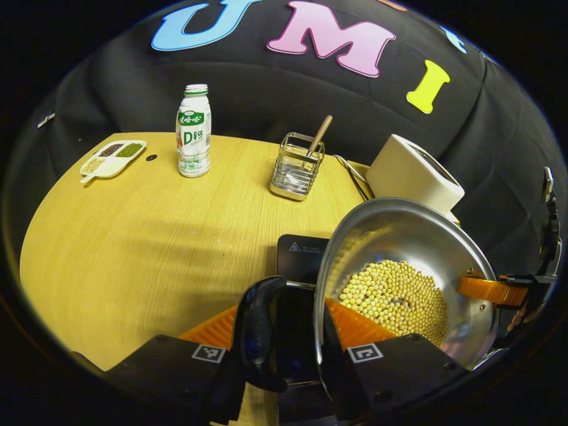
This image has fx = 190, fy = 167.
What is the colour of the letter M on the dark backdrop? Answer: The letter M is pink.
Report the point-to-point distance between the round stainless-steel pot near x=418, y=237 and pixel x=187, y=94. Answer: 41.7 cm.
Depth comparison between pixel x=405, y=331 and the round stainless-steel pot near x=418, y=237: which is farther? Answer: The round stainless-steel pot near x=418, y=237.
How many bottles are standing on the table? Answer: One bottle.
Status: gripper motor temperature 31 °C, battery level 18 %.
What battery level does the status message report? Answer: The status message reports a battery level of 18 %.
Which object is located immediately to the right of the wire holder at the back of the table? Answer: A toaster is located to the right of the wire holder.
